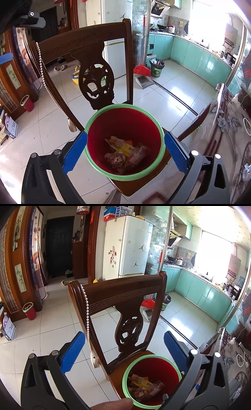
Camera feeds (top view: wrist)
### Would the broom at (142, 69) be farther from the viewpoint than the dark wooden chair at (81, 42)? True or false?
True

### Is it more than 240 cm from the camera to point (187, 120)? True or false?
False

